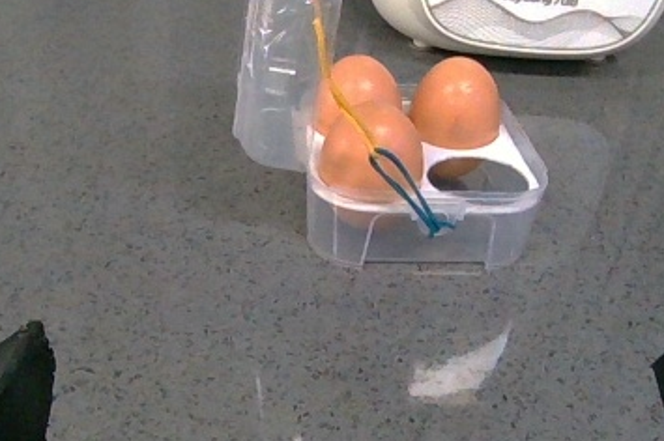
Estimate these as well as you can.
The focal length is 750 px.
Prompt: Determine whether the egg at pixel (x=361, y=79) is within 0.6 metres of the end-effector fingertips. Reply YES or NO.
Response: YES

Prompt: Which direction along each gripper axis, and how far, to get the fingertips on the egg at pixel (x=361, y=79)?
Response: 0.023 metres right, 0.052 metres down, 0.234 metres forward

